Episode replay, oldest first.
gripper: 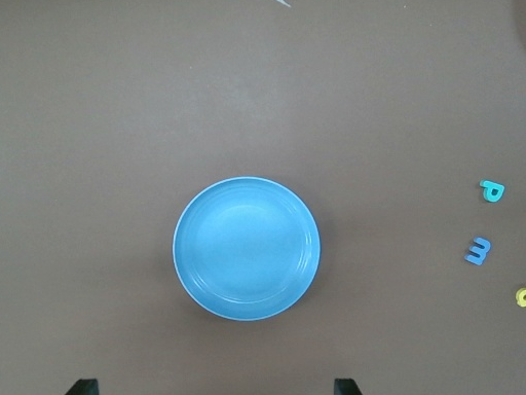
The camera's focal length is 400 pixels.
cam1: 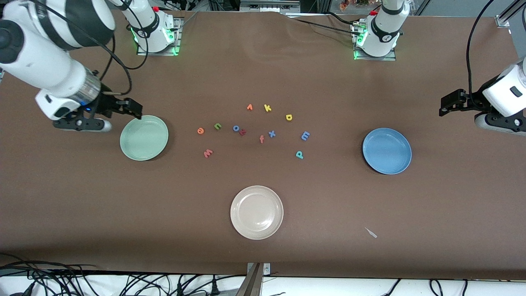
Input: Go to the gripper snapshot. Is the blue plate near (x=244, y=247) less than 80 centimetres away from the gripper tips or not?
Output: Yes
